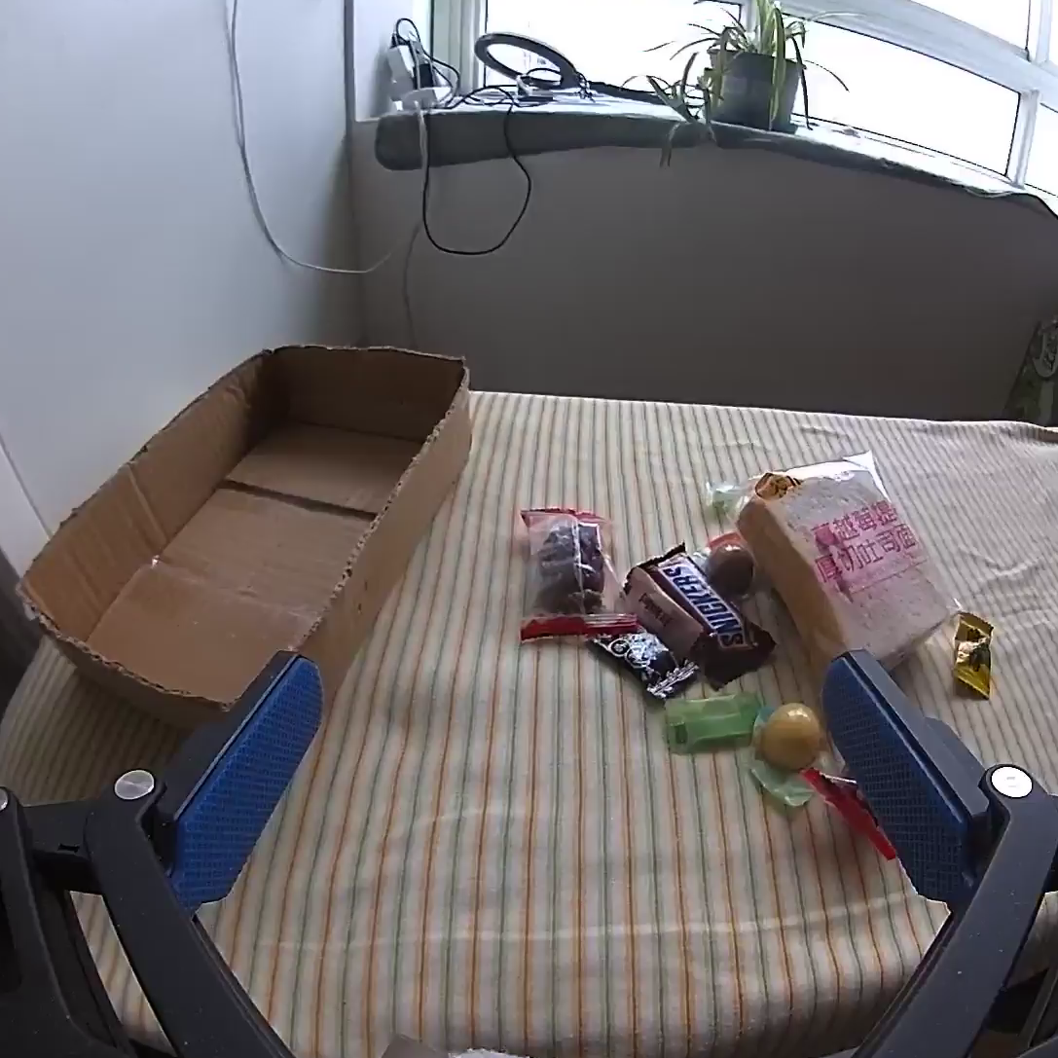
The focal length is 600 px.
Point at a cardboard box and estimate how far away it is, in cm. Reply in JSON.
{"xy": [244, 536], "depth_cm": 31.6}
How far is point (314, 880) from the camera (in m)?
0.175
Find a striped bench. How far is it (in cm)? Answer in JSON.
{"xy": [488, 857], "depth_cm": 19.2}
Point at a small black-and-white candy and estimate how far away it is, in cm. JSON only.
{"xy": [648, 658], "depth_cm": 26.4}
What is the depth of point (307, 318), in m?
0.640
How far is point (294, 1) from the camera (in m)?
0.430
